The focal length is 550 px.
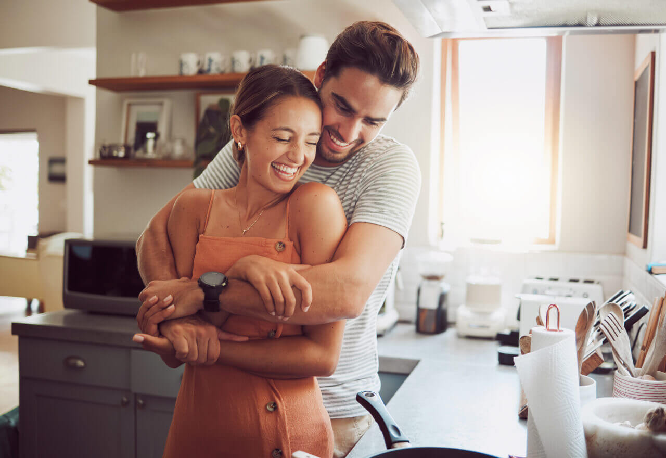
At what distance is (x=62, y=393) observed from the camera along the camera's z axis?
8.34ft

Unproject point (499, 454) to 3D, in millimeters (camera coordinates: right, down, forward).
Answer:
(389, 527, 1276)

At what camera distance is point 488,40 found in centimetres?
294

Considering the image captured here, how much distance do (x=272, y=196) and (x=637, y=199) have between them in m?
1.79

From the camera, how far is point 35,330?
2.55m

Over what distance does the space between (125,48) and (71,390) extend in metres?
2.05

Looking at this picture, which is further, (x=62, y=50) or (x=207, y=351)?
(x=62, y=50)

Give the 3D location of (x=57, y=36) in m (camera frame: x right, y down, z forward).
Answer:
(-2.50, -1.75, 4.94)

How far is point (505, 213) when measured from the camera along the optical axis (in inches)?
115

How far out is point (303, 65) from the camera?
2.77m

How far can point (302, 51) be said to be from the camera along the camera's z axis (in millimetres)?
2779

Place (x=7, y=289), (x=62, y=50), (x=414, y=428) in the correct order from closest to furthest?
(x=414, y=428), (x=62, y=50), (x=7, y=289)

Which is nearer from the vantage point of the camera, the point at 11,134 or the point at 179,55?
the point at 179,55

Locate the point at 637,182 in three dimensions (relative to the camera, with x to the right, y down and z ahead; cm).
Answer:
(128, -19, 229)

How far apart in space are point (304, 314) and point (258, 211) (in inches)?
10.6

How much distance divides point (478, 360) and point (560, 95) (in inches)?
56.5

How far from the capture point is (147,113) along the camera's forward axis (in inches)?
129

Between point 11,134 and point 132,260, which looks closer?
point 132,260

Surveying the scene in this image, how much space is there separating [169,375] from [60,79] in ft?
21.5

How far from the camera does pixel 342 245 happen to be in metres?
1.08

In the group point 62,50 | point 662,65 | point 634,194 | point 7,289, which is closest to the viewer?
point 662,65

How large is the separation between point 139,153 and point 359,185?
230cm

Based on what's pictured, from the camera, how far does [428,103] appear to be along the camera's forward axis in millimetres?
2824
